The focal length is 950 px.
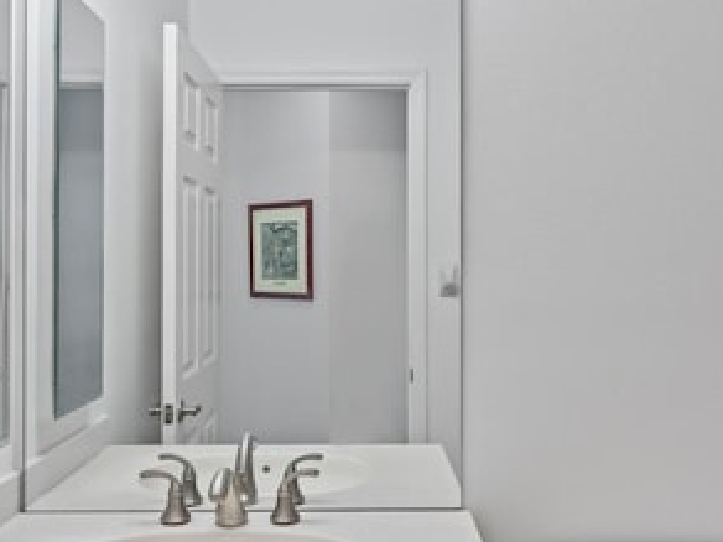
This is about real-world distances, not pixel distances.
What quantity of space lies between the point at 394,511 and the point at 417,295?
1.28 feet

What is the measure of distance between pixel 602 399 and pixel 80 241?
99cm

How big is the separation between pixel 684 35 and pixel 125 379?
3.92 ft

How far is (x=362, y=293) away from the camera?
1.72 m

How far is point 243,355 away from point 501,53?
0.72m

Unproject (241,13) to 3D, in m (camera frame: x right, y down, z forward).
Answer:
(-0.21, -0.46, 1.70)

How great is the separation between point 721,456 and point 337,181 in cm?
86

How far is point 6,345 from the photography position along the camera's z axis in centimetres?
161

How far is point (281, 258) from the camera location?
5.59 feet

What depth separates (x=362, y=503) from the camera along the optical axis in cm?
171

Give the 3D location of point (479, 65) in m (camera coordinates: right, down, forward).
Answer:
(0.21, -0.37, 1.71)

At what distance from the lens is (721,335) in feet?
5.63

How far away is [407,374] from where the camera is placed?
171cm

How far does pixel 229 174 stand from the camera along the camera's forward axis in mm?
1705

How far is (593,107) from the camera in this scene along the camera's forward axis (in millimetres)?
1712

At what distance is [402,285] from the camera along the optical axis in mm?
1717

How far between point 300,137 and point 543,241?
0.48 metres

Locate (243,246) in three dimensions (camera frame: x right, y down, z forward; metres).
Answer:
(-0.21, -0.04, 1.71)
